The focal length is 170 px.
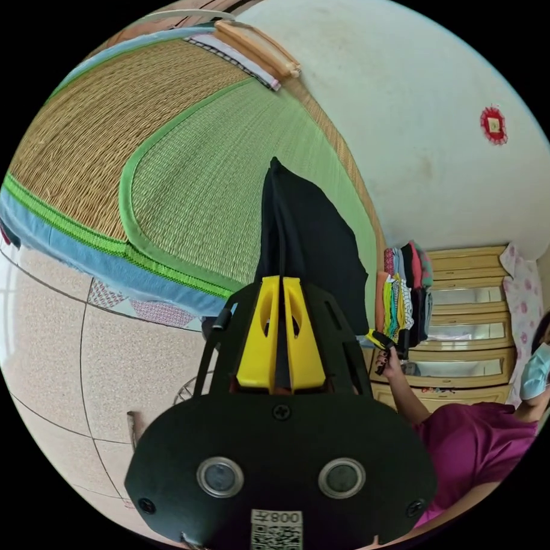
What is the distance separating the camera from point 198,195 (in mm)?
202

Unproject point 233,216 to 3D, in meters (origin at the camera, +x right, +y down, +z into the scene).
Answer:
(-0.063, -0.090, 0.245)

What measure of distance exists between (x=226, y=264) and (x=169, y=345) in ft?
2.130

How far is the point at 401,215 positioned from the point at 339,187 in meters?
1.042

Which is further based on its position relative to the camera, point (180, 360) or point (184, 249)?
point (180, 360)

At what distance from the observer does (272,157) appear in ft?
1.000

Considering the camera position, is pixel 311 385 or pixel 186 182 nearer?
pixel 311 385

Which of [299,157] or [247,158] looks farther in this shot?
[299,157]

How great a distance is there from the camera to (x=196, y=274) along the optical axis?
7.68 inches

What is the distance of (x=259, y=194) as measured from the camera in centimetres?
29.3

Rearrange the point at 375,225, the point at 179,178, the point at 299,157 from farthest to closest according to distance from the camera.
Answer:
the point at 375,225
the point at 299,157
the point at 179,178

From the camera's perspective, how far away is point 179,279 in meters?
0.181

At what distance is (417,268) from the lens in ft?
3.842

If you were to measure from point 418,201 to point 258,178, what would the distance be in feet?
4.724

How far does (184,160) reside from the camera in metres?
0.184

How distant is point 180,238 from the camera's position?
18.2 centimetres

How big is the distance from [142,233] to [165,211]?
1.52 inches

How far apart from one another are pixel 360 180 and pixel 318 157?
0.656 metres

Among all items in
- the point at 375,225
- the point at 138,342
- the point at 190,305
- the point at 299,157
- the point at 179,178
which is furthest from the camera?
the point at 375,225

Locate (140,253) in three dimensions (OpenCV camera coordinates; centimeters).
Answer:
(-14.4, -2.4, 14.8)

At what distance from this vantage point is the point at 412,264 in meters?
1.210

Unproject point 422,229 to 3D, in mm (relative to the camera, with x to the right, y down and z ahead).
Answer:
(1451, -476, 1243)

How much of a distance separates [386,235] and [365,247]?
0.970m
